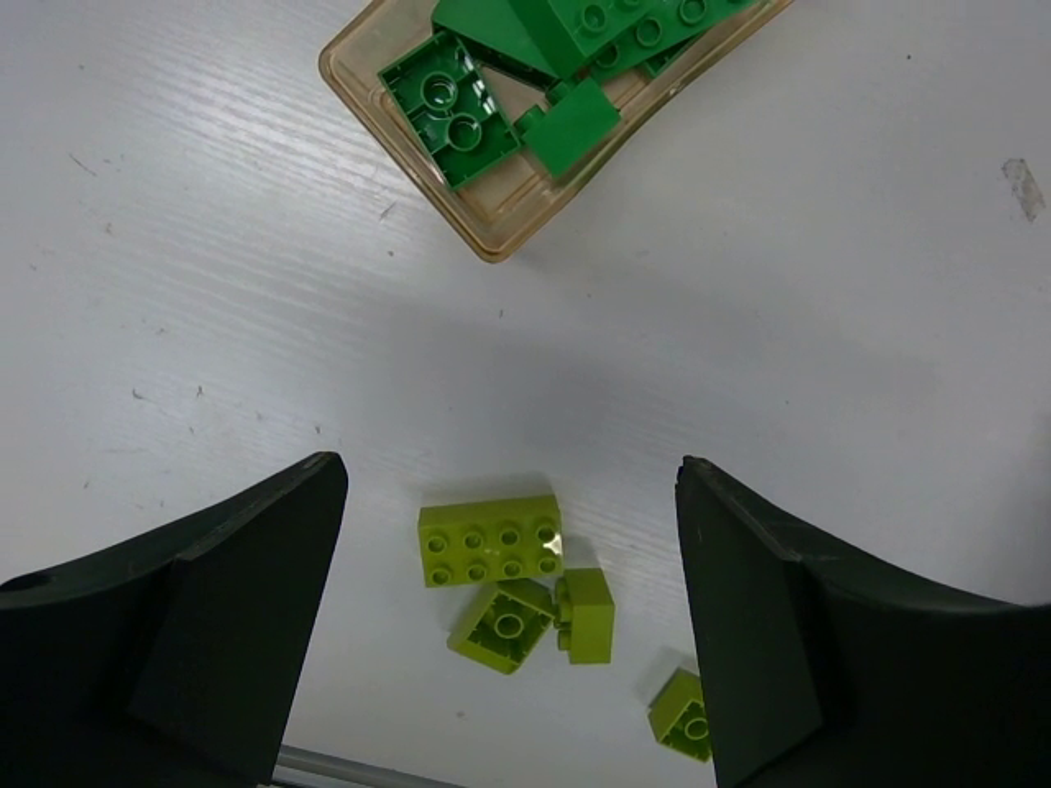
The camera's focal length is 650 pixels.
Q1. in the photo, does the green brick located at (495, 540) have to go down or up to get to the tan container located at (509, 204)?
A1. Up.

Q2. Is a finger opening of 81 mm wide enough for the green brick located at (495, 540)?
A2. Yes.

